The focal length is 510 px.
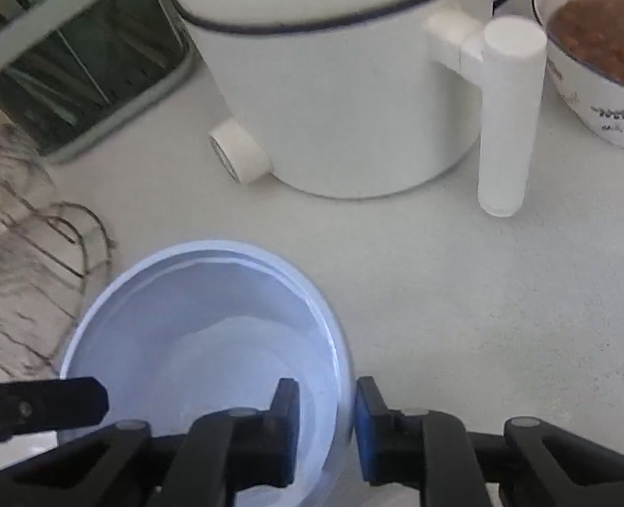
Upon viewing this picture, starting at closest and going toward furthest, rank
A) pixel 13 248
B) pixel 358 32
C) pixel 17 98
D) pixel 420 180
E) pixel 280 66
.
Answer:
pixel 358 32 → pixel 280 66 → pixel 13 248 → pixel 420 180 → pixel 17 98

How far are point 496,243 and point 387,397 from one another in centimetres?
10.5

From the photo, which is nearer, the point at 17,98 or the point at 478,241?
the point at 478,241

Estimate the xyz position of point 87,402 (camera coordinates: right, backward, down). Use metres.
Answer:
(-0.078, -0.159, 0.051)

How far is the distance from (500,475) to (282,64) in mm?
189

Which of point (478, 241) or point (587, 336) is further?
point (478, 241)

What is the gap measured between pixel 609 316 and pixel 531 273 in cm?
5.0

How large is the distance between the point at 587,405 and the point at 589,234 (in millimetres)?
98

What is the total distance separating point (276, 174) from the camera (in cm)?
31.5

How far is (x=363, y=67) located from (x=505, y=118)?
6.5 centimetres

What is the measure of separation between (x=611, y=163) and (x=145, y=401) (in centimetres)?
29.2

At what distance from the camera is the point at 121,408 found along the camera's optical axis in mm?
181

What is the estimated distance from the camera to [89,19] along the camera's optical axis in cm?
33.1

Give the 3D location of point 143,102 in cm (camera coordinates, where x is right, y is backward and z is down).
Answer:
(-14.1, -39.8, -12.7)

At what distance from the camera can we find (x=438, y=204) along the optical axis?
292mm

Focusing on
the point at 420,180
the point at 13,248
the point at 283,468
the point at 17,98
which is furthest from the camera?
the point at 17,98

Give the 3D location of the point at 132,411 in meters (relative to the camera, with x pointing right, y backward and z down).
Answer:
(-0.070, -0.184, 0.061)

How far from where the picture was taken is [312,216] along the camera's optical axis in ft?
1.02

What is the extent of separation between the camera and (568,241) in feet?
0.85

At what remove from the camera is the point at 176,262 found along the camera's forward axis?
0.18 meters

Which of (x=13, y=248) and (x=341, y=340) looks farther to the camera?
(x=13, y=248)

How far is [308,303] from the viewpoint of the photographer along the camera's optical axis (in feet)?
0.51

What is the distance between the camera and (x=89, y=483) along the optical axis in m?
0.07
